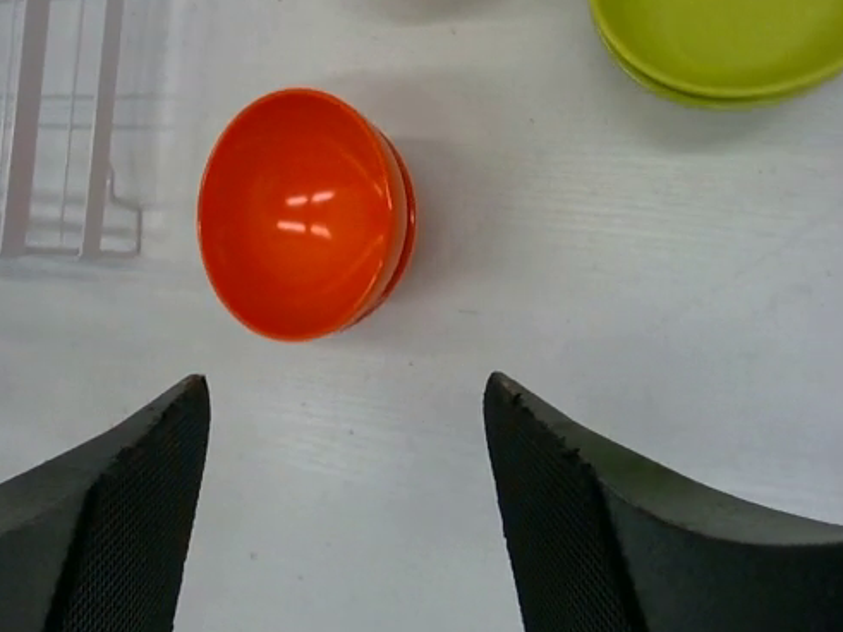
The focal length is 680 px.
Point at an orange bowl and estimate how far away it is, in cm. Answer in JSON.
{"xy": [308, 205], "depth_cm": 35.6}
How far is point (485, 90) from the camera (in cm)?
34.7
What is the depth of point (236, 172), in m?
0.340
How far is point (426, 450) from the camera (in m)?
0.360
